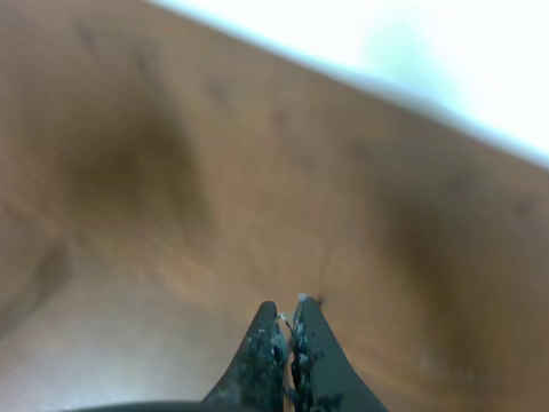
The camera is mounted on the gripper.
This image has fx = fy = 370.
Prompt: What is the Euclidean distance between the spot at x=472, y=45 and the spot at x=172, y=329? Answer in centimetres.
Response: 44.0

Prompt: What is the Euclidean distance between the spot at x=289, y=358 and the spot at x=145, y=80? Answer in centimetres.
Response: 48.1

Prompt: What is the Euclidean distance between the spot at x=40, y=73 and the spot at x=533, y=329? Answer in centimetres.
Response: 67.0

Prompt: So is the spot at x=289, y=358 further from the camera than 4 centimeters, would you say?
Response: yes

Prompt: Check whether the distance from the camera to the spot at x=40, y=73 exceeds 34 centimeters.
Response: yes

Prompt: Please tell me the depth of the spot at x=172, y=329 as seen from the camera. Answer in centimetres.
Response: 38.6

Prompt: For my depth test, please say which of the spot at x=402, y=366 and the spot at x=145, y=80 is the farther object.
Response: spot at x=145, y=80

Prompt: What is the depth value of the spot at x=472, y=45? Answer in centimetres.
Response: 39.5

